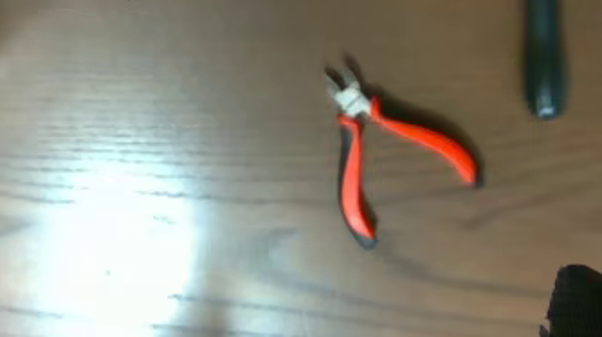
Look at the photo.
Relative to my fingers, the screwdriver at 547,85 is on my right.
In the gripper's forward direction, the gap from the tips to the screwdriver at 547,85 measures 20.9 cm.
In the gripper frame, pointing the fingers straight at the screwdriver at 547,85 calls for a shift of 14.7 cm to the right and 4.8 cm down.
